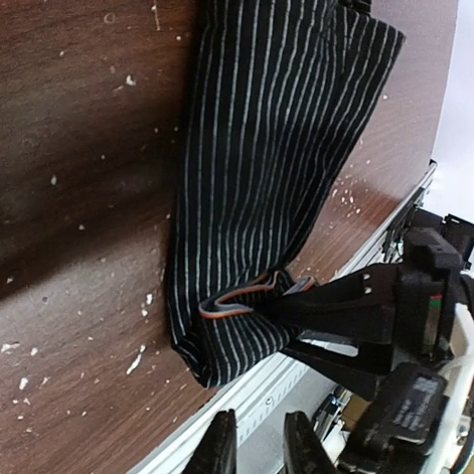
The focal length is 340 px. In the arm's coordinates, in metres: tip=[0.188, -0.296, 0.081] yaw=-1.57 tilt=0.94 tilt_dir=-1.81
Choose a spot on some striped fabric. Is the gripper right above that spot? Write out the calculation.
Striped fabric: at (289, 75)
Spot straight below the gripper: (117, 311)
Gap right in the image ≈ 0.087 m
Gap up in the image ≈ 0.081 m
Image right, in the arm's axes = (cos(yaw), sin(yaw)) = (cos(-1.57), sin(-1.57)) = (0.001, -1.000)
Image up, in the arm's axes = (-sin(yaw), cos(yaw)) = (1.000, 0.001)
Move = gap right * image right + gap up * image up = 0.087 * (0.001, -1.000) + 0.081 * (1.000, 0.001) = (0.081, -0.087) m
Target = tip + move = (0.188, -0.296) + (0.081, -0.087) = (0.269, -0.383) m
Length of the move = sqrt(0.081^2 + (-0.087)^2) = 0.119 m
Lined up (within 0.02 m)? 0.119 >= 0.02, so no
